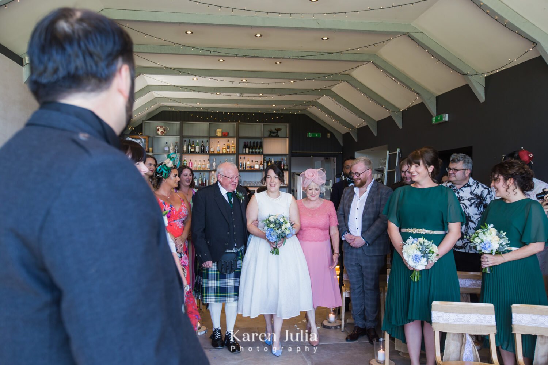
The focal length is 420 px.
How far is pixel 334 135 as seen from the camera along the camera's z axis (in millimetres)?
13742

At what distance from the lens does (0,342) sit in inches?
28.2

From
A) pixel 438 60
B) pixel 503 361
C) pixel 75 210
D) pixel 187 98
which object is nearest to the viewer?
pixel 75 210

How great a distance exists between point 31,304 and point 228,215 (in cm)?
332

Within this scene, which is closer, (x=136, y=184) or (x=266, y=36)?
(x=136, y=184)

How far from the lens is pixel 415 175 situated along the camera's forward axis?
3.21 metres

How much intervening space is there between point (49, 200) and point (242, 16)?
5.83m

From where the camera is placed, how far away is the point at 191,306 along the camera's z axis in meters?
4.02

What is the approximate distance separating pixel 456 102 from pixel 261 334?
5307mm

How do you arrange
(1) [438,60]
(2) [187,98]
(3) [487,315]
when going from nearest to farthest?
(3) [487,315] → (1) [438,60] → (2) [187,98]

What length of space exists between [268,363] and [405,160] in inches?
97.3

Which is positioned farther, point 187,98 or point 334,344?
point 187,98

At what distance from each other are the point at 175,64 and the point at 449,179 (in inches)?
230

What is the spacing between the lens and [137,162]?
2635mm

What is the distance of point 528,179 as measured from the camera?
10.2ft

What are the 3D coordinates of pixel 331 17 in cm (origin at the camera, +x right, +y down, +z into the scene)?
(83, -239, 610)

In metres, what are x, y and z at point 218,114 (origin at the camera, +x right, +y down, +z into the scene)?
(-1.68, -2.06, 12.78)

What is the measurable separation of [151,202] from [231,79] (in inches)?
356

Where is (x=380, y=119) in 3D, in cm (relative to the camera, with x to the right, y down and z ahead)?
(275, -163, 1087)

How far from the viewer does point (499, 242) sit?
299 cm

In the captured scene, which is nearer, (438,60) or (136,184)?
(136,184)

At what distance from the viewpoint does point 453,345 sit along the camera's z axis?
2633mm

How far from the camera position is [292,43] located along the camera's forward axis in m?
7.21
